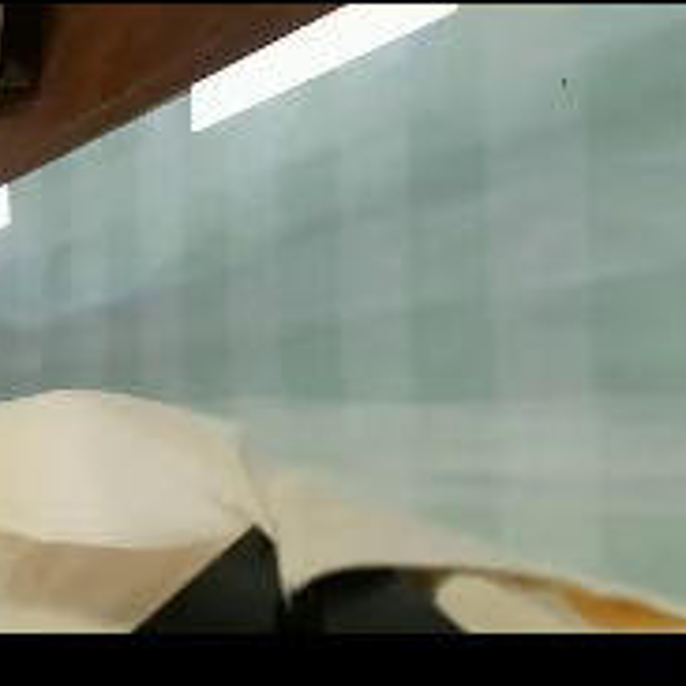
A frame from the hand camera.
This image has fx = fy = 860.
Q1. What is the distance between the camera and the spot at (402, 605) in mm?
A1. 141

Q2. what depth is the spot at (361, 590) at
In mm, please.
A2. 146

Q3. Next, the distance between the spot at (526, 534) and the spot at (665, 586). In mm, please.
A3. 50

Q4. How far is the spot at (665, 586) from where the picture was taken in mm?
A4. 285

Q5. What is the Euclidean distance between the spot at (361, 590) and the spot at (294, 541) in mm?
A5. 33

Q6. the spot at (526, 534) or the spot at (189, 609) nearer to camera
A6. spot at (189, 609)

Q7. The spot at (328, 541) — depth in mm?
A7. 172

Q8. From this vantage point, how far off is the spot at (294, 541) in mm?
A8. 177

